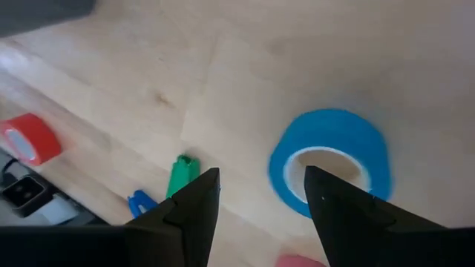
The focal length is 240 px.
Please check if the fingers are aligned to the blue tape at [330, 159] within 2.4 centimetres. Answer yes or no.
no
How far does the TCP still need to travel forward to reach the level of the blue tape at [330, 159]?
around 32 millimetres
